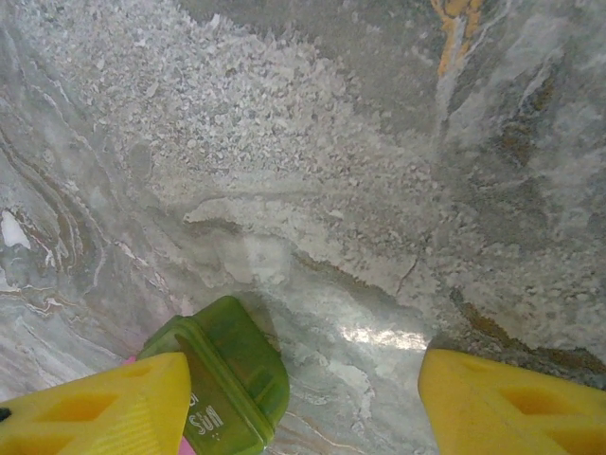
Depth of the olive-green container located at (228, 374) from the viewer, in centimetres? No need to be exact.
Roughly 10 cm from the viewpoint.
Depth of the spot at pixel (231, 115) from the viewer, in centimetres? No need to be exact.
Roughly 10 cm from the viewpoint.
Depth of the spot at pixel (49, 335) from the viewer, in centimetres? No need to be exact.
Roughly 18 cm from the viewpoint.
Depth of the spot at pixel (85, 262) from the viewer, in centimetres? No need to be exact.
Roughly 15 cm from the viewpoint.
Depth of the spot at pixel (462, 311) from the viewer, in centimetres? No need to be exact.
Roughly 9 cm from the viewpoint.
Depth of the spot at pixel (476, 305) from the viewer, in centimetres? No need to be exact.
Roughly 8 cm from the viewpoint.
